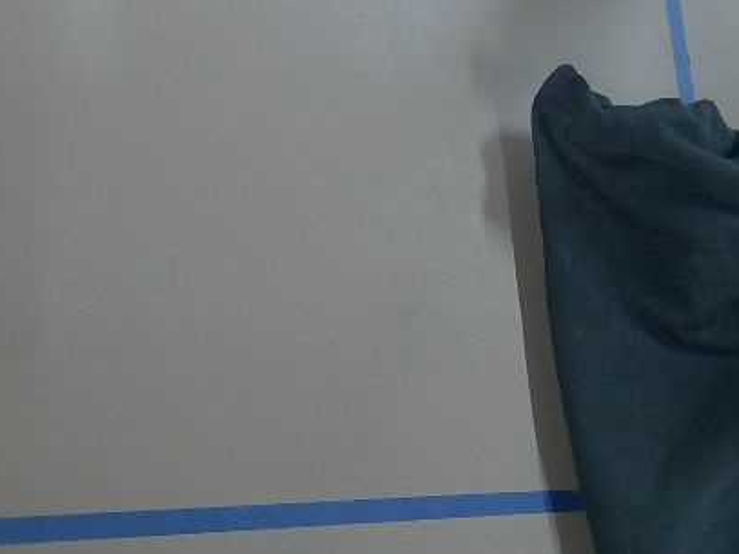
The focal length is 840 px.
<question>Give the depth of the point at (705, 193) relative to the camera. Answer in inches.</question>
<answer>16.2 in</answer>
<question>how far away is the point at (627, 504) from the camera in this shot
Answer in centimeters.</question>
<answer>38.4 cm</answer>
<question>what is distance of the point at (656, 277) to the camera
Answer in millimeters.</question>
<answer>417 mm</answer>
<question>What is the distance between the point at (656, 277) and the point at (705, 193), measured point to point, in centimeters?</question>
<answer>4.7 cm</answer>
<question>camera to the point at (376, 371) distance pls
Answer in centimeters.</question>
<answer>38.2 cm</answer>
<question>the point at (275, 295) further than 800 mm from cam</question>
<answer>no</answer>
